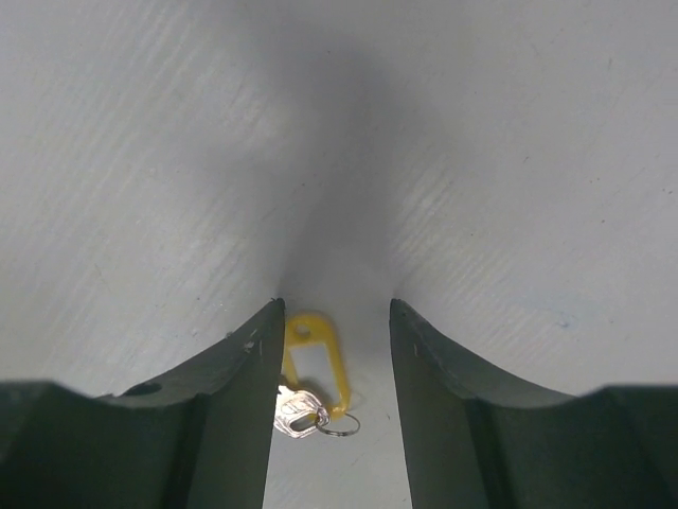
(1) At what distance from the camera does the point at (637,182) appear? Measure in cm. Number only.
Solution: 14.3
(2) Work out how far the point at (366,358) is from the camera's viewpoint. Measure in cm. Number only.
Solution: 16.2
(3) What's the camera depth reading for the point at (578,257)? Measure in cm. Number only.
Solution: 15.1
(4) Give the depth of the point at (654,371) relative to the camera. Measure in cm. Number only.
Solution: 17.1
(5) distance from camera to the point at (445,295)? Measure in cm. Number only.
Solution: 15.4
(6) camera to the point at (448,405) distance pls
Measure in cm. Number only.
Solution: 7.2
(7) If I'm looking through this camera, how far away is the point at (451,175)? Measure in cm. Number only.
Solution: 13.9
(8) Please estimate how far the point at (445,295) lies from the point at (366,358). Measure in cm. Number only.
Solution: 4.0
